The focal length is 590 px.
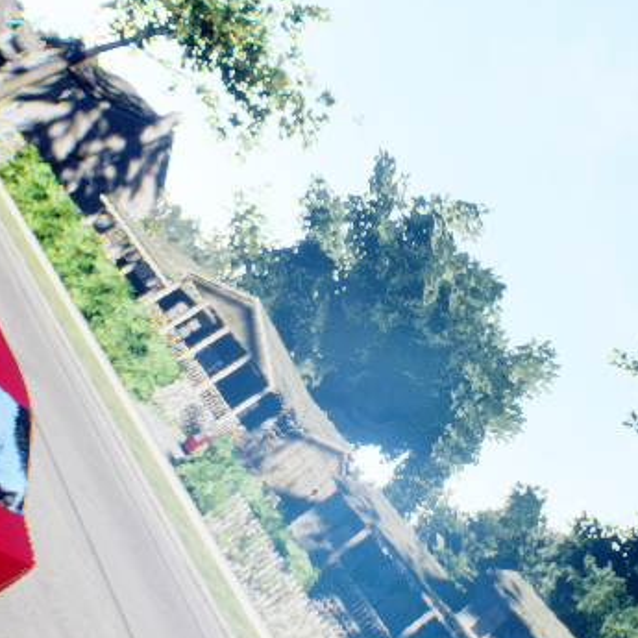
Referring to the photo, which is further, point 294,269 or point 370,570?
point 294,269

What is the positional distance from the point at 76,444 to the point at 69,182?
47.0m

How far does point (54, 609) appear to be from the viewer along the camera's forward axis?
630cm

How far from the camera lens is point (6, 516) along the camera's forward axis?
4073mm

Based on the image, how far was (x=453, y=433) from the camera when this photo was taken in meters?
58.5

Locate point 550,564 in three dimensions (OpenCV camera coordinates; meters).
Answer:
(19.06, 20.26, 44.04)

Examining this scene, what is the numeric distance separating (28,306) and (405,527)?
89.8 ft

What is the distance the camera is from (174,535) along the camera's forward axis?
12516 millimetres

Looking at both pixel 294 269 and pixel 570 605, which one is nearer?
pixel 570 605

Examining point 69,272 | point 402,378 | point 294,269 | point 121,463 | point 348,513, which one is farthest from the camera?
point 294,269

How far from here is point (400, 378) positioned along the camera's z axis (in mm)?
65357

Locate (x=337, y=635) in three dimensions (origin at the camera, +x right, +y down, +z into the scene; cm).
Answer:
(84, 1499, 2610)

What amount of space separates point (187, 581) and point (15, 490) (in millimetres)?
7939

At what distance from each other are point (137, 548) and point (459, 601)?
27.4m

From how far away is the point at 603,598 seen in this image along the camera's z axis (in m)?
36.2

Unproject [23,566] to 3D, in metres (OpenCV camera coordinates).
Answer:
(-1.93, 1.66, 4.02)

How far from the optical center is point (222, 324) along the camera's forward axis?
3745cm

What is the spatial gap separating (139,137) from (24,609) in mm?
52962

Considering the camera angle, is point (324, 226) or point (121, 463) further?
point (324, 226)

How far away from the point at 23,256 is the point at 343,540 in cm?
2163

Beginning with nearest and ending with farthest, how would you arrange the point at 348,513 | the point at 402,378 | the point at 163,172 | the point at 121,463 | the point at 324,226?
the point at 121,463 < the point at 348,513 < the point at 163,172 < the point at 402,378 < the point at 324,226

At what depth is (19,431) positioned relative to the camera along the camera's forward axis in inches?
179

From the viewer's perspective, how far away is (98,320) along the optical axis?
22.0 meters
